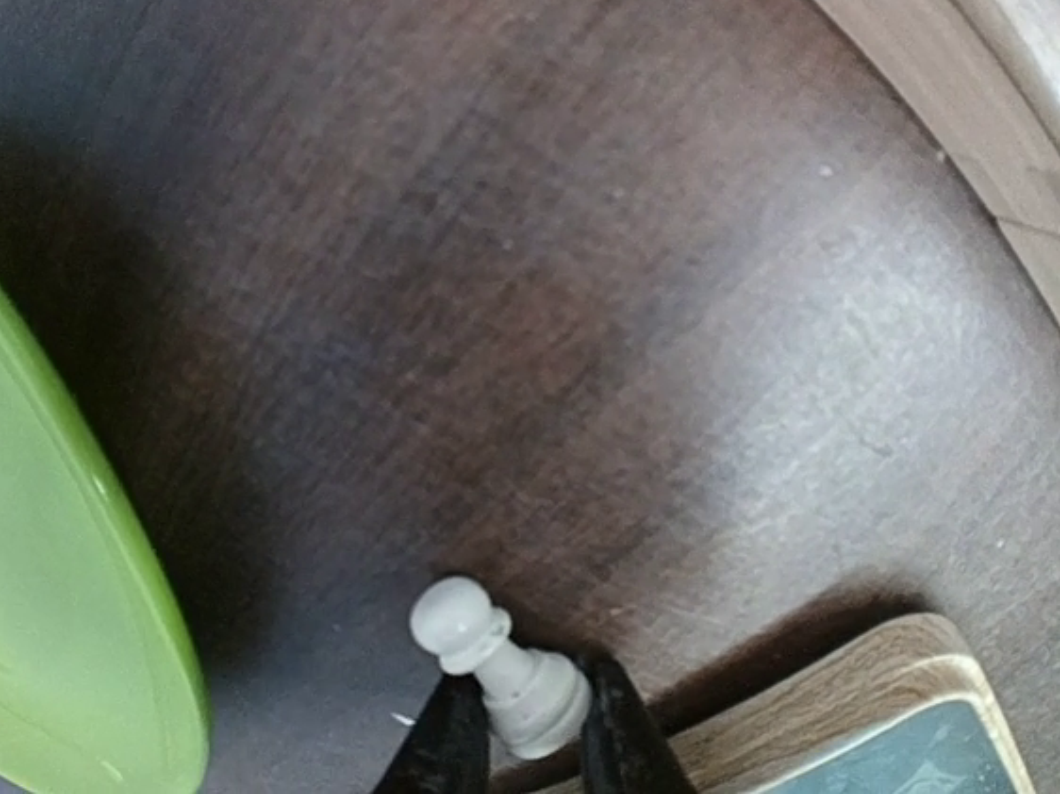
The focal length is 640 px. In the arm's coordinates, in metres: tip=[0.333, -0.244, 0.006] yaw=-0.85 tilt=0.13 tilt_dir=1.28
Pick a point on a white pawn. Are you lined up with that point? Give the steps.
White pawn: pixel (485, 659)
Going straight down, the gripper lands at: (536, 688)
Gap right in the picture ≈ -0.007 m
Gap up in the picture ≈ 0.014 m
Picture right, in the arm's axes = (cos(yaw), sin(yaw)) = (cos(-0.85), sin(-0.85)) = (0.660, -0.751)
Picture up, in the arm's axes = (-sin(yaw), cos(yaw)) = (0.751, 0.660)
Move = gap right · picture right + gap up · picture up = -0.007 · (0.660, -0.751) + 0.014 · (0.751, 0.660) = (0.006, 0.014) m
Goal = tip + move = (0.333, -0.244) + (0.006, 0.014) = (0.339, -0.230) m
Distance to move = √(0.006² + 0.014²) = 0.015 m
Lined up (within 0.02 m)? 0.015 < 0.02, so yes
